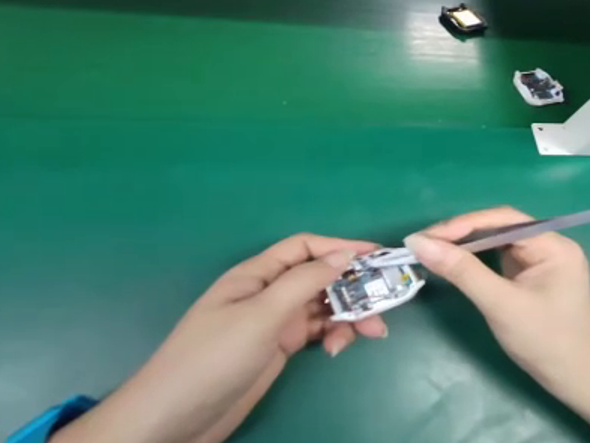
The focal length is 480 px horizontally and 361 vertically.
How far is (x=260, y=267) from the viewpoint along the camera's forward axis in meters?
0.291

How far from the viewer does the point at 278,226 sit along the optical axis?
13.98 inches

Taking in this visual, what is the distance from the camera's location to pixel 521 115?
1.203 feet

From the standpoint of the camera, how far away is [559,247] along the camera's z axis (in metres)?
0.239

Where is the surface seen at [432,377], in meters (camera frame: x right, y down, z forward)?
(0.080, 0.115, 0.312)

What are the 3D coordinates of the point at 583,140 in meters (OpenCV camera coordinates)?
(0.214, -0.070, 0.324)

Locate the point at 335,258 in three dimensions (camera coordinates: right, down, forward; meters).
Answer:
(0.022, 0.026, 0.283)

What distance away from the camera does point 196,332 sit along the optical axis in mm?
264

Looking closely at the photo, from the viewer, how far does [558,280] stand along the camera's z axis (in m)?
0.238

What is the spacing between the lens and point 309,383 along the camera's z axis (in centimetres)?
32.2

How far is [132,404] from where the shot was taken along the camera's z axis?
256 mm

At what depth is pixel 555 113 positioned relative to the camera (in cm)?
36.0
